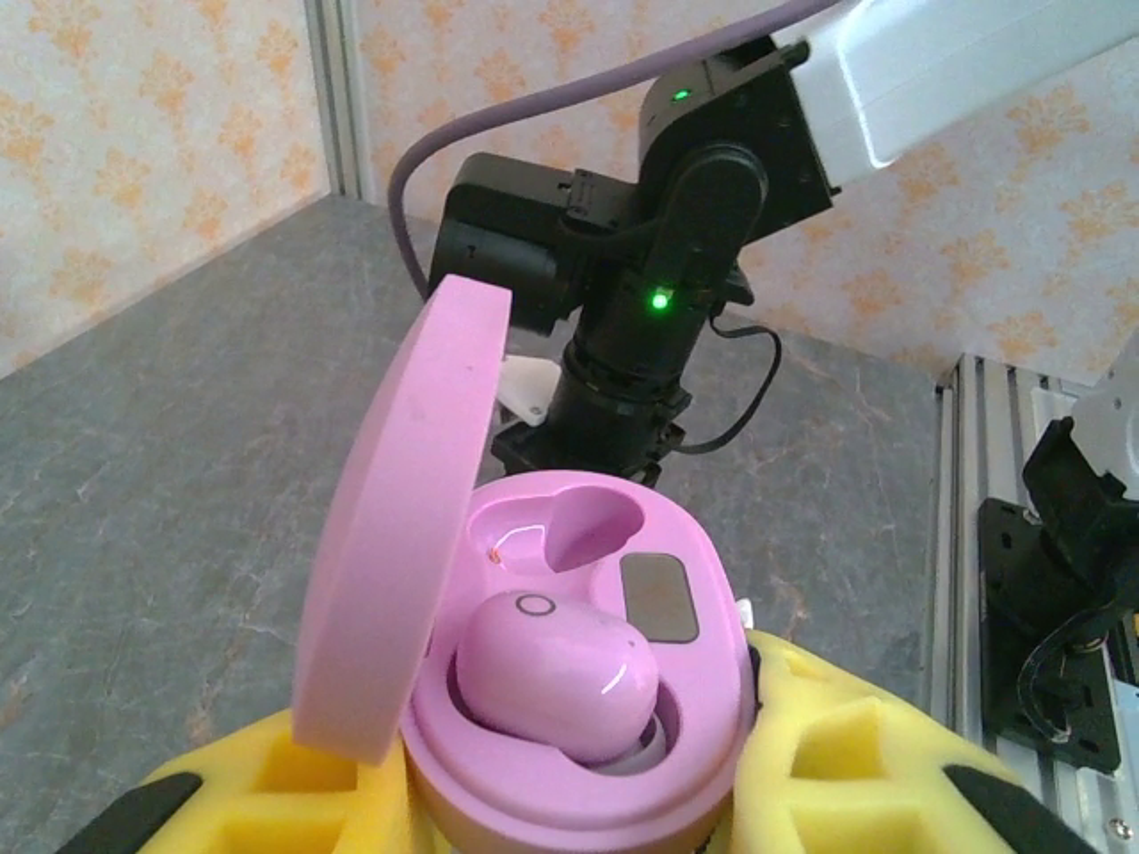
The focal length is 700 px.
From one end to the other, the pink earbud is roughly 2.0 cm.
Width-wise, the pink earbud comes in at 1.4 cm.
Seen from the camera, the pink earbud lies at a depth of 6.5 cm.
